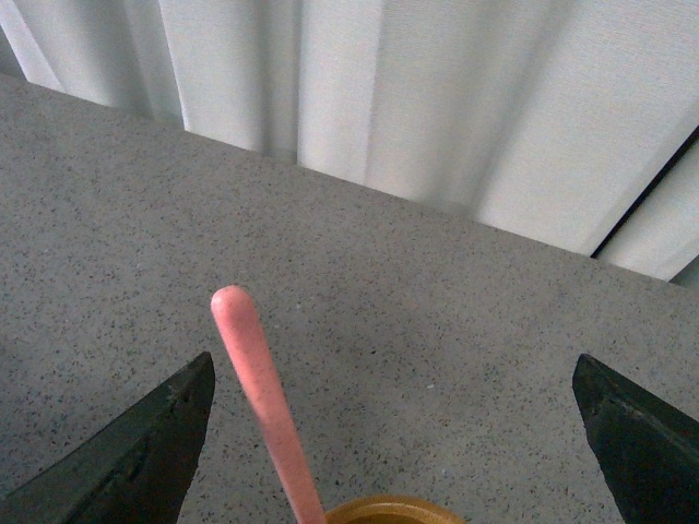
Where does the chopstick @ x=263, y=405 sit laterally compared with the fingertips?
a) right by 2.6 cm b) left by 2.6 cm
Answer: b)
